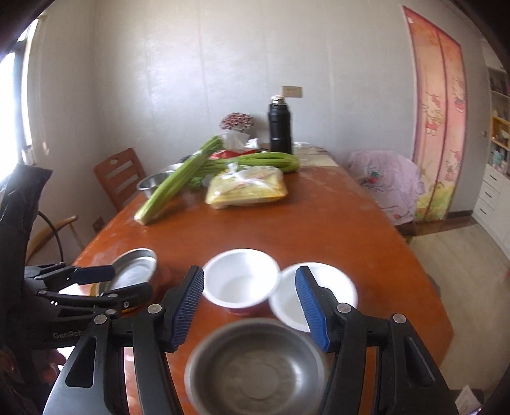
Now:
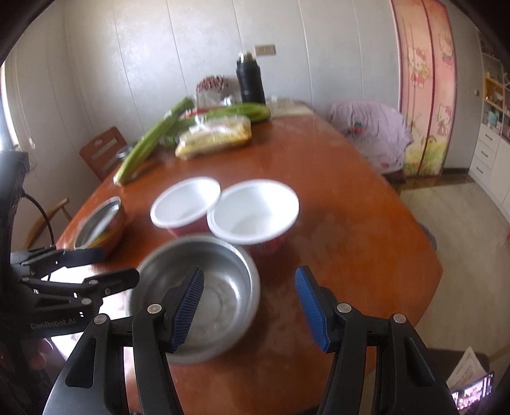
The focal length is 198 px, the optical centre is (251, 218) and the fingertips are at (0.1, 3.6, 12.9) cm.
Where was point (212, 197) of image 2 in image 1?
[269, 277]
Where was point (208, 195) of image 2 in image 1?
[260, 270]
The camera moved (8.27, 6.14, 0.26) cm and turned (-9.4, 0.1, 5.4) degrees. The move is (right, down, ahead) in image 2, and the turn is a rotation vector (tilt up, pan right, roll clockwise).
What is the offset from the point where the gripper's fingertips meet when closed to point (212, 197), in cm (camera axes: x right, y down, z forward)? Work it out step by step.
In image 1: (269, 277)
Lens distortion: small
With the camera's turn undone = (269, 277) rotated by (9.4, -0.1, -5.4) degrees = (272, 241)
Shift in x = 272 - 212 = 60 px
Pixels from centre = 272 - 251 = 21 px
Depth = (focal length * move right - pixels from centre * move ahead) / shift = (198 * 8.27 - 21 * 0.26) / 60 = (1637.46 - 5.46) / 60 = 1632 / 60 = 27.2 cm
Right of the camera = (x - centre x) * depth / focal length = (212 - 251) * 27.2 / 198 = -5.4 cm
Down from the camera = (y - centre y) * depth / focal length = (197 - 218) * 27.2 / 198 = -2.9 cm
From the fingertips = (right, down, depth) - fingertips = (-5.4, -2.9, 27.2) - (0.1, 3.6, 12.9) = (-5.5, -6.5, 14.3) cm
Between the fingers? no
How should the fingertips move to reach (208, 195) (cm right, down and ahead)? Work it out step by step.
In image 1: (260, 270)
Lens distortion: small
With the camera's turn undone = (260, 270) rotated by (9.4, -0.1, -5.4) degrees = (263, 235)
Shift in x = 263 - 208 = 55 px
Pixels from centre = 263 - 251 = 12 px
Depth = (focal length * move right - pixels from centre * move ahead) / shift = (198 * 8.27 - 12 * 0.26) / 55 = (1637.46 - 3.12) / 55 = 1634.34 / 55 = 29.7 cm
Right of the camera = (x - centre x) * depth / focal length = (208 - 251) * 29.7 / 198 = -6.4 cm
Down from the camera = (y - centre y) * depth / focal length = (195 - 218) * 29.7 / 198 = -3.5 cm
From the fingertips = (right, down, depth) - fingertips = (-6.4, -3.5, 29.7) - (0.1, 3.6, 12.9) = (-6.5, -7.1, 16.8) cm
Between the fingers? no
